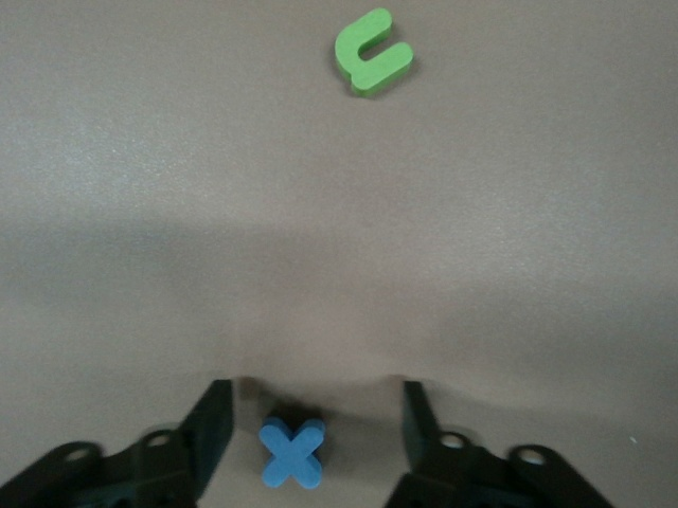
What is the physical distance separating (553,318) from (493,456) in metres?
0.06

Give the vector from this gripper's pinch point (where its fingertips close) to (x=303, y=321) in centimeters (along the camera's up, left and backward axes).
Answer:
(3.9, 0.4, 1.0)

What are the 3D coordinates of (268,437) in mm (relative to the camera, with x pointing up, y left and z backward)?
(-65, 27, -148)

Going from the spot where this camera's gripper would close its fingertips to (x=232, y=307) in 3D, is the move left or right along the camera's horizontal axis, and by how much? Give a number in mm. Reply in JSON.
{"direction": "left", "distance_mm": 31}

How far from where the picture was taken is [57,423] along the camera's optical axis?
160 mm

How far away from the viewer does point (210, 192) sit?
0.504 ft

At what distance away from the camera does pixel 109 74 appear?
0.502 ft

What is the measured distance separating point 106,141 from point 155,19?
0.160 ft

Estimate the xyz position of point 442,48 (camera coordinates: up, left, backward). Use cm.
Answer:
(7.6, -3.6, -14.8)

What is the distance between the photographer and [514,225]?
0.15m

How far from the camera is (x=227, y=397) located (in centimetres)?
14.9

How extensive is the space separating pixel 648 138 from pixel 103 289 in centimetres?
21.0

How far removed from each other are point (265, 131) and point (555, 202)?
109mm

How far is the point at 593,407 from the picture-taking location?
152mm

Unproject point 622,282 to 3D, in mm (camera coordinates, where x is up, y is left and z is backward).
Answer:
(-9, -102, -149)

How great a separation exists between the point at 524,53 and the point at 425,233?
7.4 centimetres

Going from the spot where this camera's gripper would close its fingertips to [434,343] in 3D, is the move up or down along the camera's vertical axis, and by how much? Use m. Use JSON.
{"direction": "up", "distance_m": 0.031}

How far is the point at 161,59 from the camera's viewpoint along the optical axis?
15.2 cm

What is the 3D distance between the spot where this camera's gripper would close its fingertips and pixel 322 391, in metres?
0.01

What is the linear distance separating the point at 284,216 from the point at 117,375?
0.296 ft

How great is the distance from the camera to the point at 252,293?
155 millimetres

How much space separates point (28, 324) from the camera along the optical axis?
0.16m
